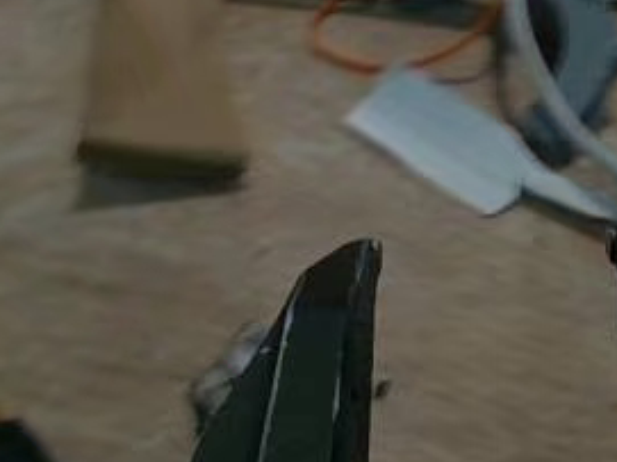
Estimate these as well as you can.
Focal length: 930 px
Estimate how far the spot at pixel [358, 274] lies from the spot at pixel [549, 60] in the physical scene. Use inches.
5.0
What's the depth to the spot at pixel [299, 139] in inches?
7.2
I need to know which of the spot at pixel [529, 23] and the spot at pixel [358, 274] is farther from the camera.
spot at pixel [529, 23]
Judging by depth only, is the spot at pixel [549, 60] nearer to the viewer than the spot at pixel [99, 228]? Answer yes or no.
No.
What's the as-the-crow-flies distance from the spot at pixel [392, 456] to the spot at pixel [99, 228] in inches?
2.6
